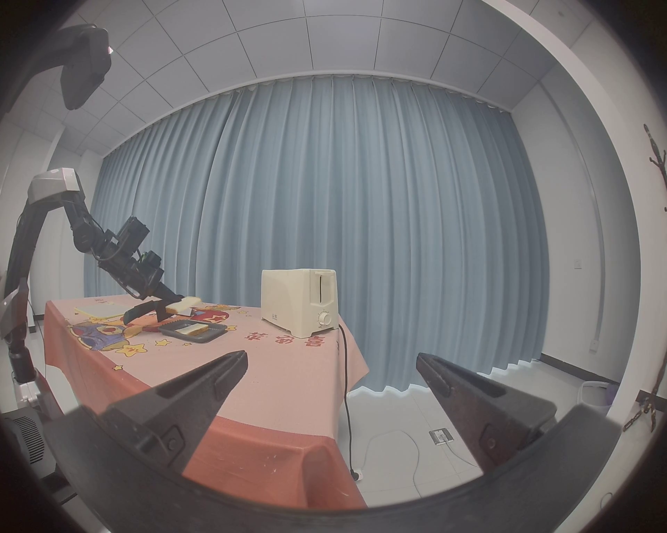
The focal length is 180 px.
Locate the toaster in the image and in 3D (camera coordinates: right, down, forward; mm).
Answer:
(298, 301), at (-76, 80, 408)

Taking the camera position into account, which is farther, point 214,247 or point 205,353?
point 214,247

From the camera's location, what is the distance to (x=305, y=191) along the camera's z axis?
4.061 ft

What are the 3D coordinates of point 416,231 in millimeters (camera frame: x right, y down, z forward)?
(597, -247, 1204)

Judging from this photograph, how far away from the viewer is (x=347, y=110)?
127.3cm

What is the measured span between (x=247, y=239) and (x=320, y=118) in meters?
1.19

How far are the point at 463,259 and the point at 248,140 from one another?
2008mm

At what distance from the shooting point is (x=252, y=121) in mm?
1309

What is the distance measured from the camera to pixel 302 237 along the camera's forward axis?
1.23 m

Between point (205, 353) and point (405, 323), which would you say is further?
point (405, 323)

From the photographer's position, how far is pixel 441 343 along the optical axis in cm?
117.5

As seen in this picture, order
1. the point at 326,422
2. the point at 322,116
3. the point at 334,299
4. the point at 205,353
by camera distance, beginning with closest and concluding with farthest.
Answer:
the point at 326,422
the point at 205,353
the point at 334,299
the point at 322,116

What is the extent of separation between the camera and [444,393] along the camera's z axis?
6.9 centimetres

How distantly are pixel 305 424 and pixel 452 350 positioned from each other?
1480 millimetres

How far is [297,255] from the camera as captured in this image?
1.22 m

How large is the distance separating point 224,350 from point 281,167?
1353mm

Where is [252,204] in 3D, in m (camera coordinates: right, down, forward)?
(-0.598, -0.467, 1.259)

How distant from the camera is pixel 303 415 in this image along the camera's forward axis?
16.1cm
